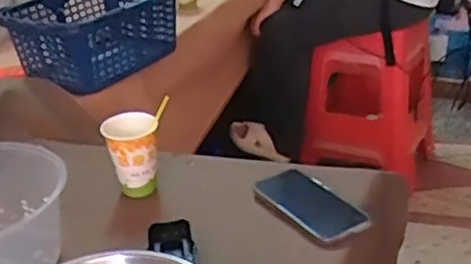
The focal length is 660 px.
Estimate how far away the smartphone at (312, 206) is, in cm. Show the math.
Opposite edges: (255, 183), (370, 225)
Physical span parallel to the image plane ≈ 14.9 cm
Apparent span = √((370 - 255)² + (225 - 183)²) = 122 px
Depth = focal length × physical span / apparent span = 660 × 14.9 / 122 = 80.6 cm
